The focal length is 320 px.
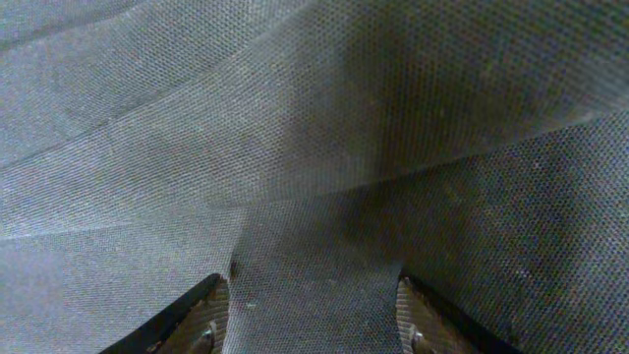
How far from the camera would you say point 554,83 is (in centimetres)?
7.5

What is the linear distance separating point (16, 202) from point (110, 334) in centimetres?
6.8

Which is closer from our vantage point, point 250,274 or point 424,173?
point 424,173

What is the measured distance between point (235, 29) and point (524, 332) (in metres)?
0.123

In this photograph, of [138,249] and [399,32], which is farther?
[138,249]

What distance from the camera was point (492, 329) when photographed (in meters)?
0.096

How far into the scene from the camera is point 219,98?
0.314ft

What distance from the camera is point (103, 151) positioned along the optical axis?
11.1 centimetres

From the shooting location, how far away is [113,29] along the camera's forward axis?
9.7 cm

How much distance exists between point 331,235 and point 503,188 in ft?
0.165

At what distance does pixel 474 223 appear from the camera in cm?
8.9

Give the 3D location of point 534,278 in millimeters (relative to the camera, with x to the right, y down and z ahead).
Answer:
(63, 29, 90)

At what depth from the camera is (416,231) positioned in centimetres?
9.4

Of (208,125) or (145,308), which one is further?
(145,308)

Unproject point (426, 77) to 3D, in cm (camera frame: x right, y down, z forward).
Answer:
(2.9, -2.5, 8.1)

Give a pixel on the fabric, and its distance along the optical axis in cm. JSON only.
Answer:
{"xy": [314, 177], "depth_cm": 9.6}

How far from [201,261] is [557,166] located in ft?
0.373

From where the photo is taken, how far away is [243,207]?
0.105m
